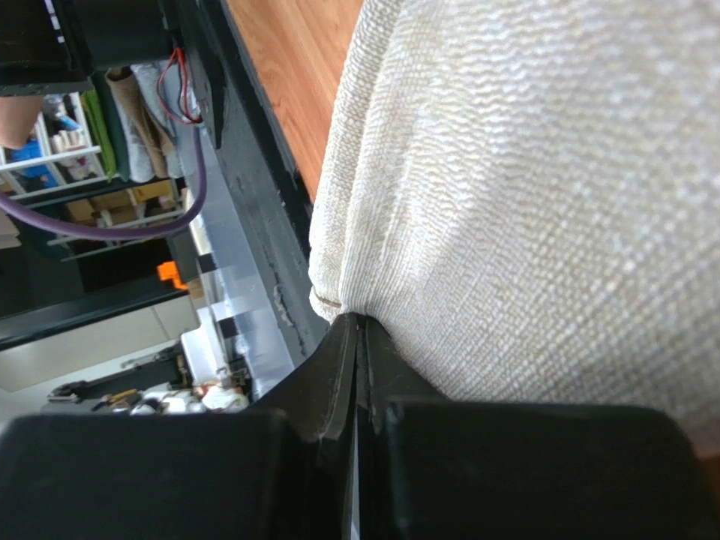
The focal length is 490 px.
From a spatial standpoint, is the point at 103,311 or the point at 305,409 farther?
the point at 103,311

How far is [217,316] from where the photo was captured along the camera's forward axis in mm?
782

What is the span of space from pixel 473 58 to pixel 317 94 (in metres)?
0.082

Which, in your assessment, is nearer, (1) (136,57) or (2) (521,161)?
(2) (521,161)

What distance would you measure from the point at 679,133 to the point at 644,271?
18mm

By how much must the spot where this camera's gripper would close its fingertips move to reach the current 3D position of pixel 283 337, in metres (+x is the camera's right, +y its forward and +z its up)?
(-0.051, 0.178, -0.029)

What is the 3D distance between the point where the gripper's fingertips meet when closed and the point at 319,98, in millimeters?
73

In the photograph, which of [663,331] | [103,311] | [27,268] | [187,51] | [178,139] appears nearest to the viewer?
[663,331]

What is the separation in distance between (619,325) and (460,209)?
3.9cm

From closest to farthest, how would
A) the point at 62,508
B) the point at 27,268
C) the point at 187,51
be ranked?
the point at 62,508, the point at 187,51, the point at 27,268

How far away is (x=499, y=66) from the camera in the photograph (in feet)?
0.258

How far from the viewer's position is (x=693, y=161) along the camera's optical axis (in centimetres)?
5.5

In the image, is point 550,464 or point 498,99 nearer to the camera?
point 550,464

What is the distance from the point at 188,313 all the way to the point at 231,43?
402.7cm

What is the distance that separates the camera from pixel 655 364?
0.066 meters

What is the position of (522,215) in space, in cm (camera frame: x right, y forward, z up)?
(2.8, 8.3, 0.9)

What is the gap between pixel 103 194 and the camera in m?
4.324

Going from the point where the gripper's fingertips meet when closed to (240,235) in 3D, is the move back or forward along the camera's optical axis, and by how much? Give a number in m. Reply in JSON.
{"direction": "forward", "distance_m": 0.241}

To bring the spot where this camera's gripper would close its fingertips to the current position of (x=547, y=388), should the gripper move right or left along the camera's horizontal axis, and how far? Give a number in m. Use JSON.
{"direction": "right", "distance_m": 0.035}

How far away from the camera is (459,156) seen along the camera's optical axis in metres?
0.094

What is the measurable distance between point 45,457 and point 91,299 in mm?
4371

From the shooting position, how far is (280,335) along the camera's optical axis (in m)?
0.333

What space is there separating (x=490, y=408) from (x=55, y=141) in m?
4.675

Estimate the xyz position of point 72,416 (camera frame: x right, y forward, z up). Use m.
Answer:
(-0.020, 0.034, -0.010)

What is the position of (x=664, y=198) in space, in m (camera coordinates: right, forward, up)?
(0.037, 0.059, 0.009)

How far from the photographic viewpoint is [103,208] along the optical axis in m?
4.587

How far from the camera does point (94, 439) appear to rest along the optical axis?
1.29 inches
